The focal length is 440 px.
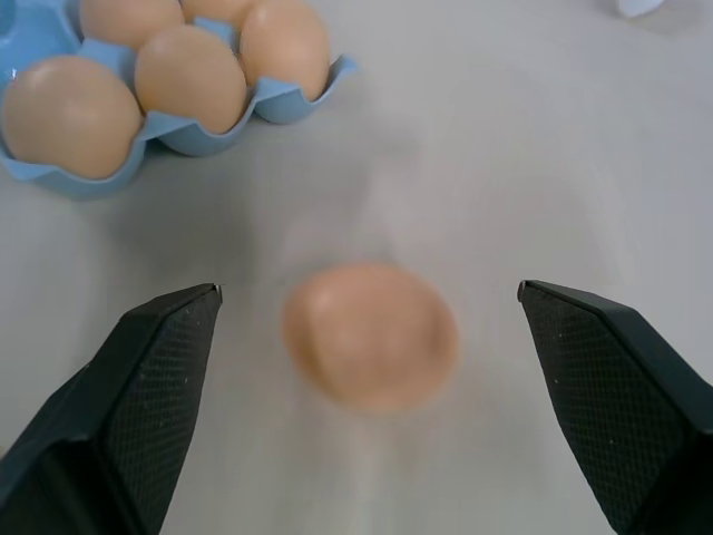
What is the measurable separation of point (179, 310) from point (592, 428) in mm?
74

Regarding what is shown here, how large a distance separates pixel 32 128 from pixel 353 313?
0.381ft

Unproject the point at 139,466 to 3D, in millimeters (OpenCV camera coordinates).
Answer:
(-30, 29, 62)

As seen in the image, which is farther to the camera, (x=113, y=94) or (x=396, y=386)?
(x=113, y=94)

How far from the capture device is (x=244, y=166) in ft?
0.582

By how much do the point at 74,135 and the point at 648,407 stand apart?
0.163 metres

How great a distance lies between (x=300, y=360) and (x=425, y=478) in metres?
0.045

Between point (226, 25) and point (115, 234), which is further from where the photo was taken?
point (226, 25)

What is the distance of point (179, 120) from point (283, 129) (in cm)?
4.9

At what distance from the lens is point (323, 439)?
0.116 meters

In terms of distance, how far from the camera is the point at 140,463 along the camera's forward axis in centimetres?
6.2

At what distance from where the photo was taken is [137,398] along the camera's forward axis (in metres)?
0.062

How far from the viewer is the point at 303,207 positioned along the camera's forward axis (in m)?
0.169

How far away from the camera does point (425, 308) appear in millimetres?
133

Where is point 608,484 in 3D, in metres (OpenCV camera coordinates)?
(0.041, 0.035, 0.069)

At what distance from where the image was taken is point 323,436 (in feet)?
0.382

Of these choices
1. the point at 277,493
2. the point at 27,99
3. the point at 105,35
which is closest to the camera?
the point at 277,493

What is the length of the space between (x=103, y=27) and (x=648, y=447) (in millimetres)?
214

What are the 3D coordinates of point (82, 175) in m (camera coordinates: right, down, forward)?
(-0.087, -0.030, 0.142)

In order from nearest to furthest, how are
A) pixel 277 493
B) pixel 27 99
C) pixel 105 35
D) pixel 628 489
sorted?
pixel 628 489, pixel 277 493, pixel 27 99, pixel 105 35

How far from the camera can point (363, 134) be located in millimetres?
198

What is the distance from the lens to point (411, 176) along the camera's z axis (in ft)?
0.614
